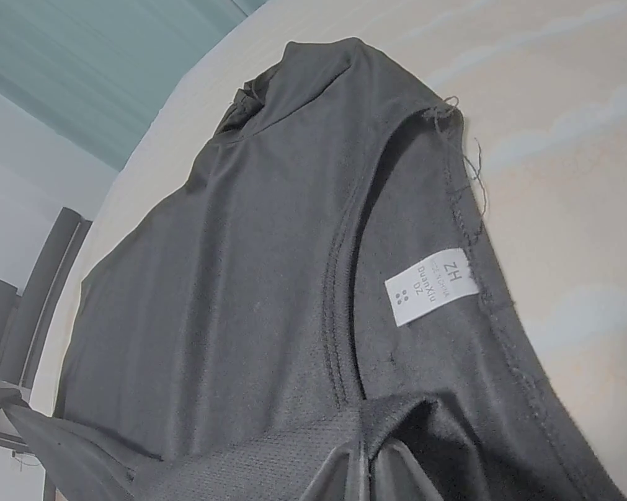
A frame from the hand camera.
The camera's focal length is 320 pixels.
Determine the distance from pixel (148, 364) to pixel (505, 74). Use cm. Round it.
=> approx 30 centimeters
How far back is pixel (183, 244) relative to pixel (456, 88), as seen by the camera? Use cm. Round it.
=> Looks like 13 centimeters.
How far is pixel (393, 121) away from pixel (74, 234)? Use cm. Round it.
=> About 246 centimeters.
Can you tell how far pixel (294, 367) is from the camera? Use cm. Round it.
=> 13 centimeters or so.
